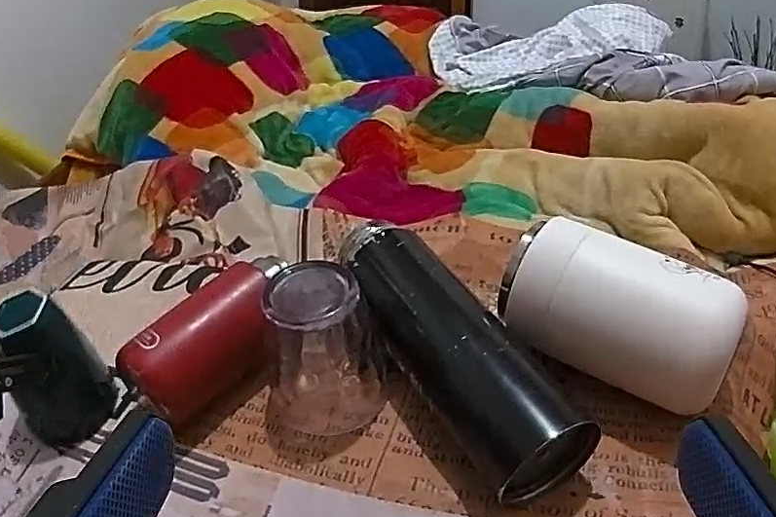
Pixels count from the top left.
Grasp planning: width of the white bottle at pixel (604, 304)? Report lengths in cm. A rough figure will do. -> About 8 cm
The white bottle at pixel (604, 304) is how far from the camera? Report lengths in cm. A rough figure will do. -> About 32 cm
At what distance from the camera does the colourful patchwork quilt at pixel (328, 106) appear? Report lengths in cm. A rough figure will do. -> About 95 cm
